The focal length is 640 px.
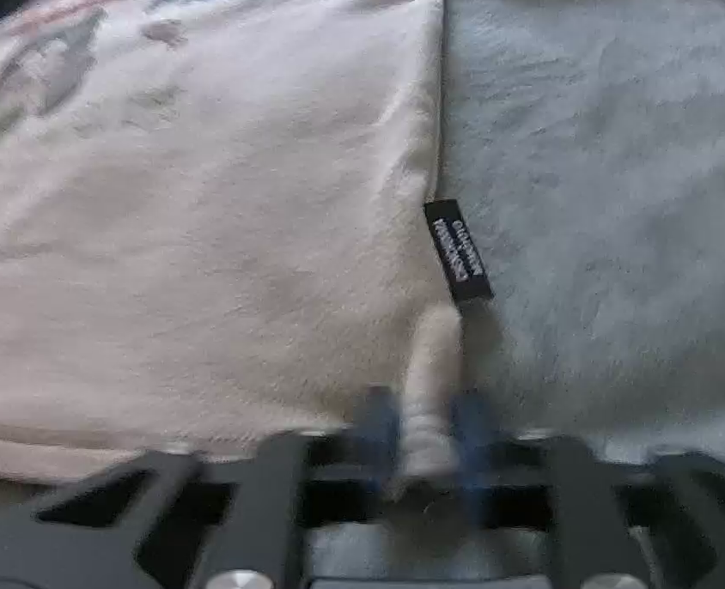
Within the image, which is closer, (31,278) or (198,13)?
(31,278)

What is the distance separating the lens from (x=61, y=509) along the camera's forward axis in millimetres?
73

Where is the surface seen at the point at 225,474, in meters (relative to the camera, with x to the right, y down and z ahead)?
(-0.019, 0.025, 0.086)

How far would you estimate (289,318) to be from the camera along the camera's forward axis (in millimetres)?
184

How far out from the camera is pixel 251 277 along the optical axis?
0.196m

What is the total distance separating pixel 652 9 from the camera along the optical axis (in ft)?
0.817

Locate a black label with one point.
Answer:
(459, 252)

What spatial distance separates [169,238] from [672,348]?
16.3cm

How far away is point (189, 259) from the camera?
0.206m

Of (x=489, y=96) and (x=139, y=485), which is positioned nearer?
(x=139, y=485)

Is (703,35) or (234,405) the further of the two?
(703,35)

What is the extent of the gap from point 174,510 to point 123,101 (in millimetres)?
247

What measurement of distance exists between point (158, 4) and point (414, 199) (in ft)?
0.796

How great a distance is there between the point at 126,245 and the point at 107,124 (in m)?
0.084

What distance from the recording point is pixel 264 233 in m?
0.206

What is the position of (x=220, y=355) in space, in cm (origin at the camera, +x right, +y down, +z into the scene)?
(-4.1, 1.8, 18.1)

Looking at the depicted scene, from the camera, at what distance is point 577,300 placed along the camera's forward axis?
17.2 centimetres

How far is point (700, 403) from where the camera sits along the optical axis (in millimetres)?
144
